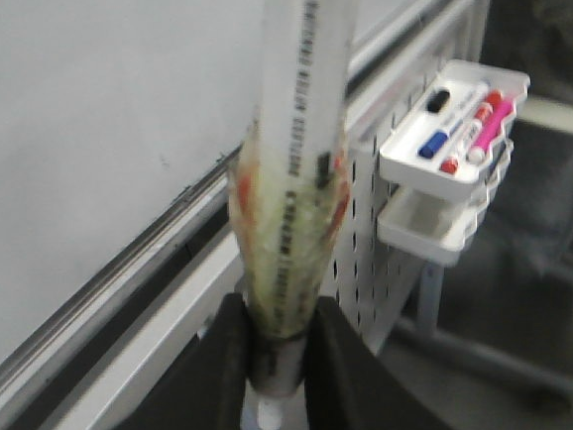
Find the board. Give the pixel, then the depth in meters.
(73, 123), 0.16 m

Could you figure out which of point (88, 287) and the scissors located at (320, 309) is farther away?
Can't see any scissors.

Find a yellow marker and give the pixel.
No yellow marker visible.

